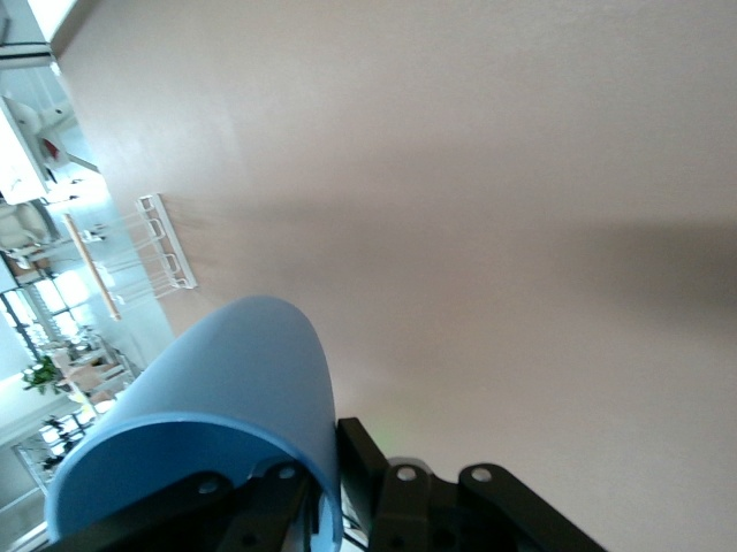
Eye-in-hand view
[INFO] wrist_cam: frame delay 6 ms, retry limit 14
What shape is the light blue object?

It is a rounded, hollow, cup-like shape with an open end.

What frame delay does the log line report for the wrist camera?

6 ms

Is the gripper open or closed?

Closed on the object's rim

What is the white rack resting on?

A plain beige surface

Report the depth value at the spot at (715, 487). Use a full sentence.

The distance from the camera to the spot at (715, 487) comes out to 362 millimetres.

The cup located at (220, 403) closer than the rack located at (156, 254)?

yep

